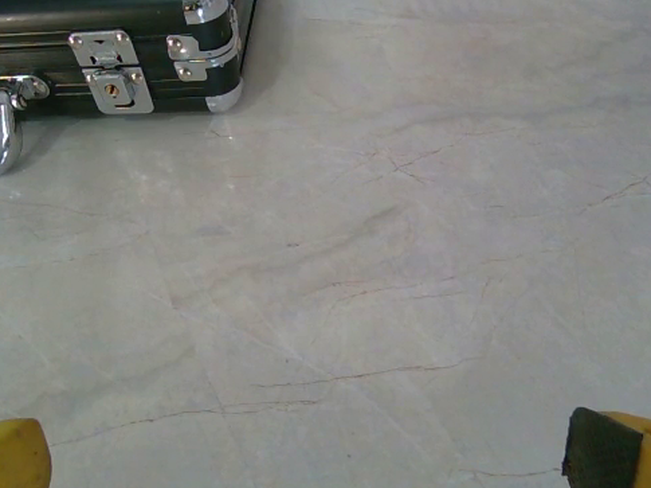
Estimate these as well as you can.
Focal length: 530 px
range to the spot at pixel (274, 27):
30.7 centimeters
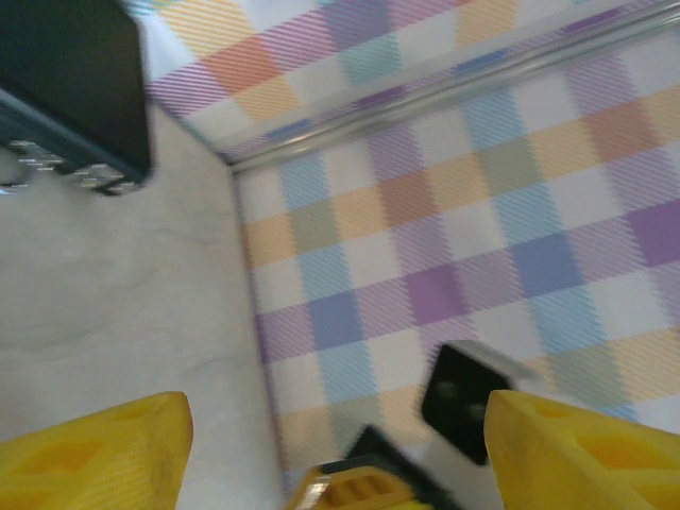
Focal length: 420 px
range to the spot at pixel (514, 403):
8.1 centimeters
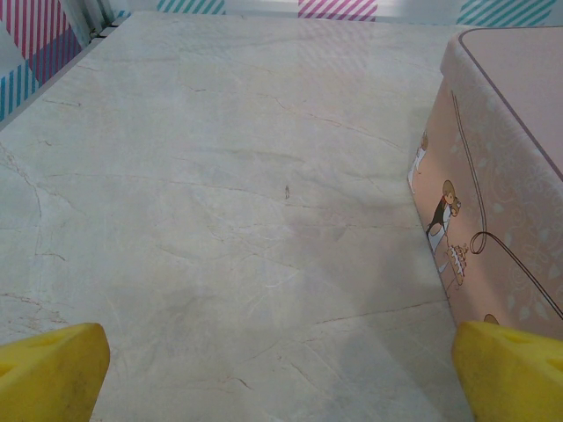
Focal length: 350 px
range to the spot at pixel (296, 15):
39.5 centimeters
